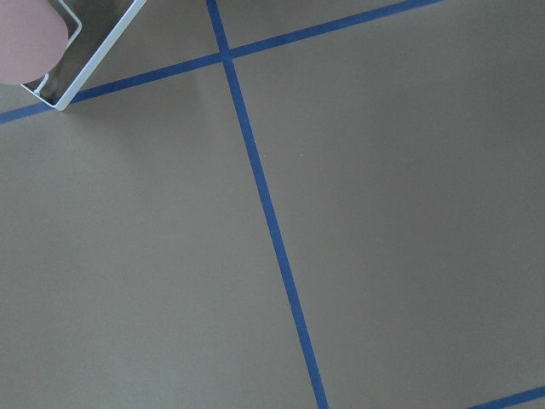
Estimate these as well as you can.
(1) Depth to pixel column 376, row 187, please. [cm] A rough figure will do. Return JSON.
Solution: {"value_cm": 39}
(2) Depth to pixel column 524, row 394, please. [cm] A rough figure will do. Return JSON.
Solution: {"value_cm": 38}
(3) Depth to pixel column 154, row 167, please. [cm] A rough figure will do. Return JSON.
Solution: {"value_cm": 39}
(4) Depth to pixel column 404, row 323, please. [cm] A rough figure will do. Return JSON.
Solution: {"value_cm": 39}
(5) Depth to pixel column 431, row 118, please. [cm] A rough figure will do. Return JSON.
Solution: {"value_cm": 39}
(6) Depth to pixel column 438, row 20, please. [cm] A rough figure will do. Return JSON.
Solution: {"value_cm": 39}
